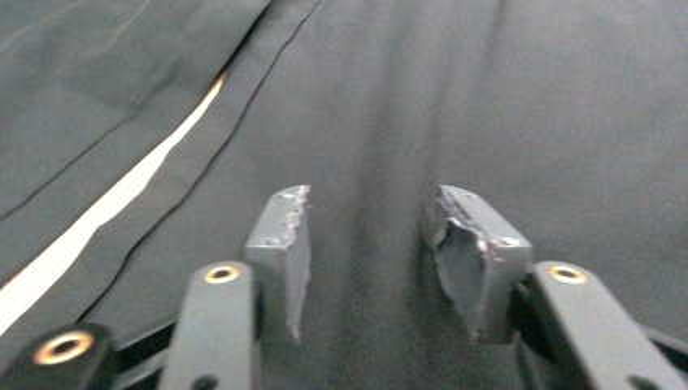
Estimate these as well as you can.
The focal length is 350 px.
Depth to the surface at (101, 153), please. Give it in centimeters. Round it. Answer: 17 centimeters.
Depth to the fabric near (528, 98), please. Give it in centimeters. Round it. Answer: 17 centimeters.
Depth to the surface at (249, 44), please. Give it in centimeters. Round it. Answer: 20 centimeters.
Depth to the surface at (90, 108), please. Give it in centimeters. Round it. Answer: 18 centimeters.
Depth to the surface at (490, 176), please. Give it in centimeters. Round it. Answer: 16 centimeters.
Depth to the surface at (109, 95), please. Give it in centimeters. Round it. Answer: 18 centimeters.
